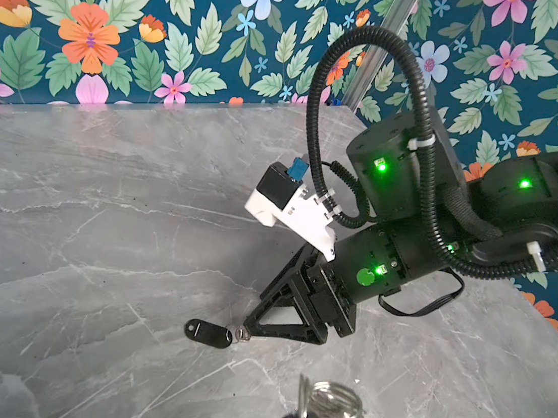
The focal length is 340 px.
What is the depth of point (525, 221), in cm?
21.6
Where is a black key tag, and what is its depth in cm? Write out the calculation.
Location: (213, 335)
Edge pixels: (184, 326), (231, 341)
Apparent span = √((231 - 184)² + (341 - 326)²) = 49 px
Actual span ≈ 5.0 cm
Depth = focal length × actual span / apparent span = 340 × 5.0 / 49 = 34.7 cm
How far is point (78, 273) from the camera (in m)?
0.33
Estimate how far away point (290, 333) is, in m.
0.31
